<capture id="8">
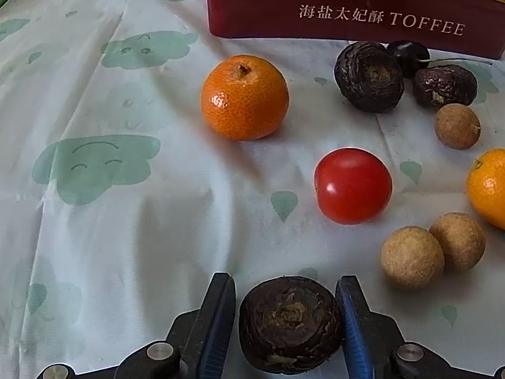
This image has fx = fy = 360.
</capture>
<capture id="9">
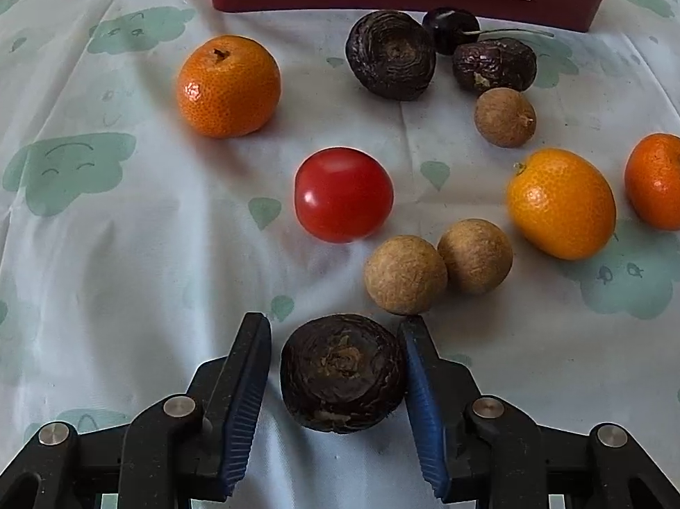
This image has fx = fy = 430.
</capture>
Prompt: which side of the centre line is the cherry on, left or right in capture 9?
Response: Right

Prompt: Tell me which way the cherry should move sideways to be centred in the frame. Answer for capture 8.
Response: Left

